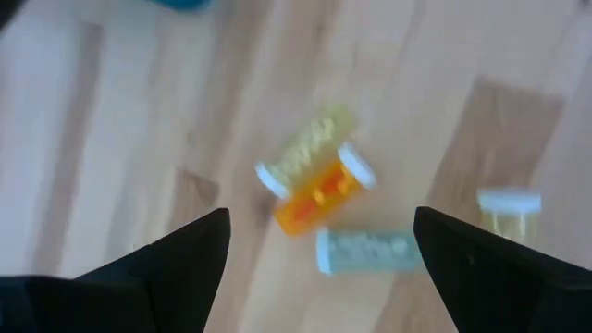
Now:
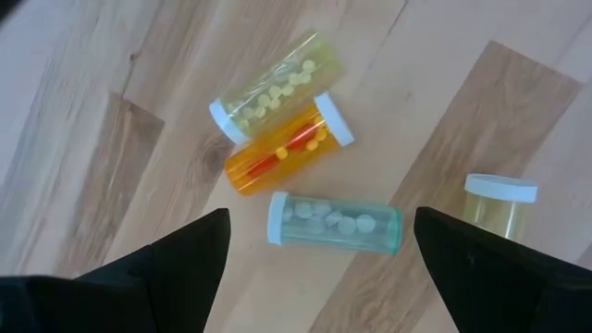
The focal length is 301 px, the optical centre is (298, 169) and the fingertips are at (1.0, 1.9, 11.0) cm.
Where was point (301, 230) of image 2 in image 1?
[345, 259]
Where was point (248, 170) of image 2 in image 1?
[293, 214]
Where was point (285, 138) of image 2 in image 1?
[319, 184]
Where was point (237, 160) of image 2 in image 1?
[283, 208]
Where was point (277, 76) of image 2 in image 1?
[305, 137]
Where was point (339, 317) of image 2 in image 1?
[393, 328]
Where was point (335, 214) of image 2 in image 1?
[372, 242]
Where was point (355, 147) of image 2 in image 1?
[378, 183]
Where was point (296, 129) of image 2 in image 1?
[327, 176]
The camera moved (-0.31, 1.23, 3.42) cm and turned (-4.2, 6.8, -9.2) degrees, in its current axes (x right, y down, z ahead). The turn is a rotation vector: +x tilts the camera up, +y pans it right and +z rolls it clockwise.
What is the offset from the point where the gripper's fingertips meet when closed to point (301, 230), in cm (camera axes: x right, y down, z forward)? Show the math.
Match in image 1: (345, 259)
Lens distortion: small
Without the rotation = (345, 259) rotated by (4.2, -6.8, 9.2) degrees = (296, 238)
Disparity in y = 238 − 230 = 8 px, too small to triangulate
Depth by eye ≈ 14.7 cm
Right of the camera = (x − centre x) × depth / focal length = (301 − 298) × 14.7 / 301 = 0.1 cm
Down from the camera = (y − centre y) × depth / focal length = (230 − 169) × 14.7 / 301 = 3.0 cm
From the fingertips = (right, down, depth) − fingertips = (0.1, 3.0, 14.7) − (1.0, 1.9, 11.0) = (-0.9, 1.1, 3.7) cm
Is that point where the fingertips would close? no
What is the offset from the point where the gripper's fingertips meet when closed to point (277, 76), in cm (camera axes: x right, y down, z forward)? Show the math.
Match in image 1: (305, 137)
Lens distortion: small
Without the rotation = (305, 137) rotated by (4.2, -6.8, 9.2) degrees = (276, 113)
Disparity in y = 113 − 76 = 37 px
Pixels from centre = 113 − 169 = -56 px
Depth = (focal length × move down − pixels from centre × move ahead) / disparity = (301 × 1.23 − (-56) × 3.42) / 37 = (370.23 − (-191.52)) / 37 = 561.75 / 37 = 15.2 cm
Right of the camera = (x − centre x) × depth / focal length = (277 − 298) × 15.2 / 301 = -1.1 cm
Down from the camera = (y − centre y) × depth / focal length = (76 − 169) × 15.2 / 301 = -4.7 cm
From the fingertips = (right, down, depth) − fingertips = (-1.1, -4.7, 15.2) − (1.0, 1.9, 11.0) = (-2.1, -6.6, 4.2) cm
Is that point where the fingertips would close? no
